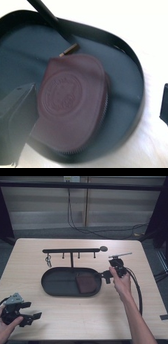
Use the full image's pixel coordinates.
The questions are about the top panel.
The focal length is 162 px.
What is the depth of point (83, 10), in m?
0.26
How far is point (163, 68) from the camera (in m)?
0.17
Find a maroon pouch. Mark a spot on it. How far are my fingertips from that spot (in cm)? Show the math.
Where the fingertips would meet: pixel (97, 91), depth ≈ 11.2 cm
Maroon pouch: pixel (72, 104), depth ≈ 17.2 cm
Ahead = object depth − fingertip depth = 17.2 − 11.2 = 6.0 cm
Right of the fingertips ≈ -2.2 cm
Down from the fingertips ≈ 1.8 cm
Straight-line distance = √(ahead² + right² + down²) = √(6.0² + (-2.2)² + 1.8²) = 6.6 cm
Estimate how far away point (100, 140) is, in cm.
17.2
